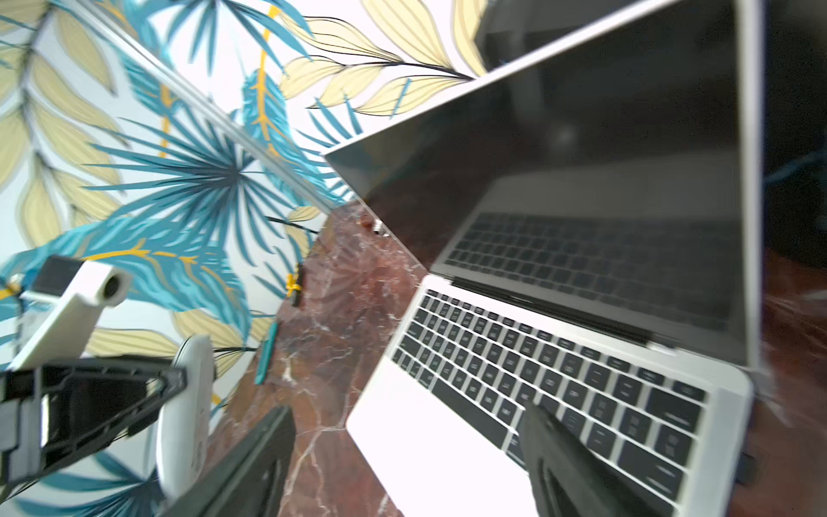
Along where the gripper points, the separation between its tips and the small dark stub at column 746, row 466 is 3.0 centimeters.
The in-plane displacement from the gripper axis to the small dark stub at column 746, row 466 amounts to 18.1 centimeters right and 7.6 centimeters down.
